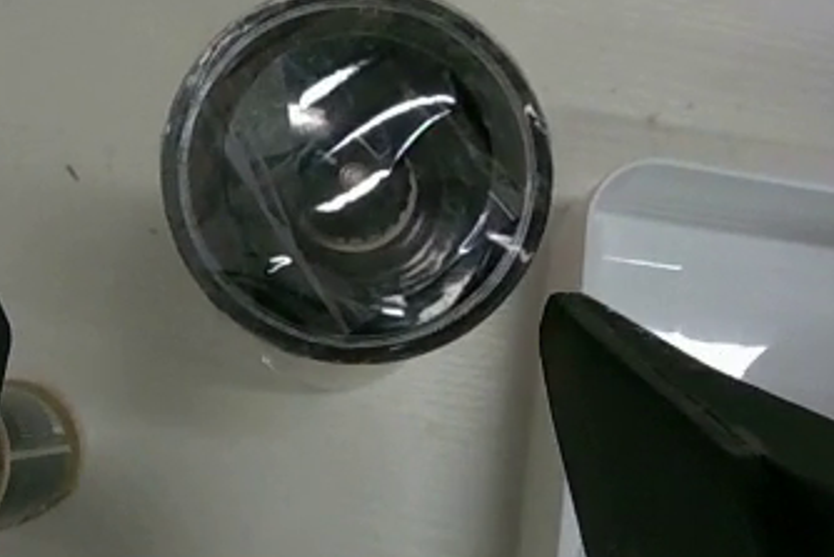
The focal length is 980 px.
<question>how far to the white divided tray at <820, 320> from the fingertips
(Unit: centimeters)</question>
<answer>20 cm</answer>
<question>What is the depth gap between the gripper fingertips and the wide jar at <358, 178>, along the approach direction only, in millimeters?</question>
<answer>20 mm</answer>
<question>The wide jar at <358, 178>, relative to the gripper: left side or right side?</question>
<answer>right</answer>
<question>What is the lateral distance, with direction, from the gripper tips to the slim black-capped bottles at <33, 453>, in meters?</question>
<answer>left 0.06 m</answer>
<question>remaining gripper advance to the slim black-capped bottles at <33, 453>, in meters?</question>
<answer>0.02 m</answer>
